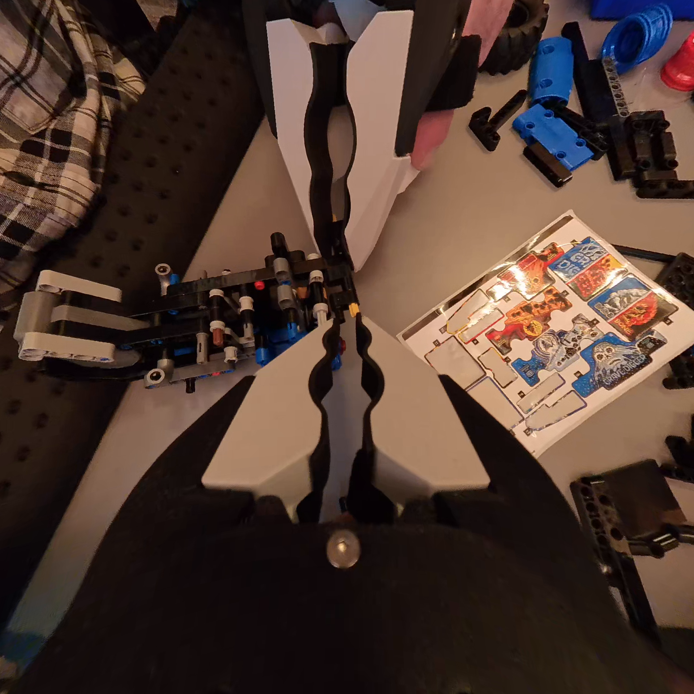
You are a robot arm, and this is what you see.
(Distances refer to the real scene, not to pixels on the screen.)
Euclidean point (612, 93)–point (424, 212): 15.8 cm.
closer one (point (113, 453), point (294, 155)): Point (294, 155).
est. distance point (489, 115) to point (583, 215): 10.2 cm.
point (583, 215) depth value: 20.0 cm.
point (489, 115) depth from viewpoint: 21.8 cm.
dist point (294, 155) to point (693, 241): 25.6 cm.
